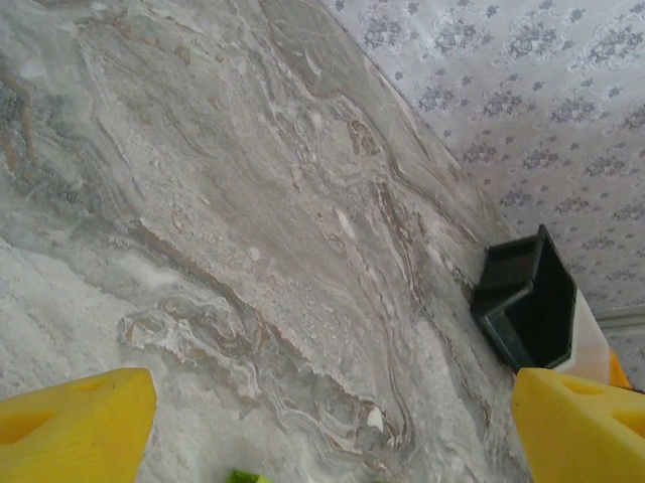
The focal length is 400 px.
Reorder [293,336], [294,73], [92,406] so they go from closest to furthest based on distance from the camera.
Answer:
[92,406] < [293,336] < [294,73]

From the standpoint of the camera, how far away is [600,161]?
0.557 meters

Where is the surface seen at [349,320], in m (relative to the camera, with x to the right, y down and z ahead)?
(0.020, 0.070, 0.354)

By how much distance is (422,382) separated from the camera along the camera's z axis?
0.400 m

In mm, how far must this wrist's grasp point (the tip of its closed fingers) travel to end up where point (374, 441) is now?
280

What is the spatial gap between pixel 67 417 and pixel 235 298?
0.711ft

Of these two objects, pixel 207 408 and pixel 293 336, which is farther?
pixel 293 336

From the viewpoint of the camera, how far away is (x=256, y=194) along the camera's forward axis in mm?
322

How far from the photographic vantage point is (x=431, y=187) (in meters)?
0.531

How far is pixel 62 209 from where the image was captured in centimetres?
22.2

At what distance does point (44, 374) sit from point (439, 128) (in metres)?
0.543

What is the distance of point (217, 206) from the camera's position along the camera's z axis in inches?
11.52

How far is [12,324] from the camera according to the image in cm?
19.3

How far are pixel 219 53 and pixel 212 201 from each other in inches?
5.47

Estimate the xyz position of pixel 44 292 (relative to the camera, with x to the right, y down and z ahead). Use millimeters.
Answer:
(-148, 26, 206)

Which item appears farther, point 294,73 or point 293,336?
point 294,73

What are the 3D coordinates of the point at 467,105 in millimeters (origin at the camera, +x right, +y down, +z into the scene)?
(191, -188, 538)

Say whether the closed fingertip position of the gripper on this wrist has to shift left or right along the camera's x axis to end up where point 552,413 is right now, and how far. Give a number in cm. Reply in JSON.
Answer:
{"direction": "right", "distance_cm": 4.4}

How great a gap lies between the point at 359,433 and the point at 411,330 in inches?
4.91

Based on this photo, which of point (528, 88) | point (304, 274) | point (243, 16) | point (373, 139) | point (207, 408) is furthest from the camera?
point (528, 88)

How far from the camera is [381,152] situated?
46.9cm

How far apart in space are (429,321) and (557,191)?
351mm

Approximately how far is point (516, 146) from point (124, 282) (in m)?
0.545

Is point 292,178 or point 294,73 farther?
point 294,73

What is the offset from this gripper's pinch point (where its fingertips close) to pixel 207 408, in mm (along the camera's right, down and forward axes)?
(-77, 69, 154)

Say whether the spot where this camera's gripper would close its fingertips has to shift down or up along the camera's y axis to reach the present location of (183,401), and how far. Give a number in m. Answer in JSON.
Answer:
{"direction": "down", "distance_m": 0.062}

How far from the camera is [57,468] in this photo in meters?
0.063
